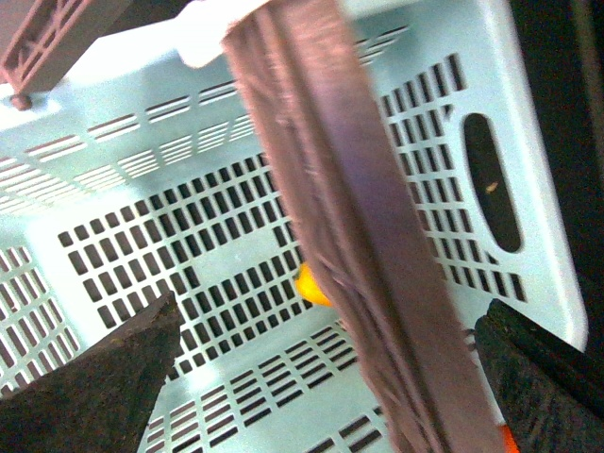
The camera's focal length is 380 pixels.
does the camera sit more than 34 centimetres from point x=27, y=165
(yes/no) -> No.
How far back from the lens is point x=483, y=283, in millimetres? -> 298 millimetres.
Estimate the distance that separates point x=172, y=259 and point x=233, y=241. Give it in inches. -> 2.3 inches.
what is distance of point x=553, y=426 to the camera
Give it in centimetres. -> 7.7 centimetres.
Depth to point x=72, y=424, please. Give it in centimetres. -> 6.7 centimetres.
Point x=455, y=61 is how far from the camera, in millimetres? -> 225 millimetres.
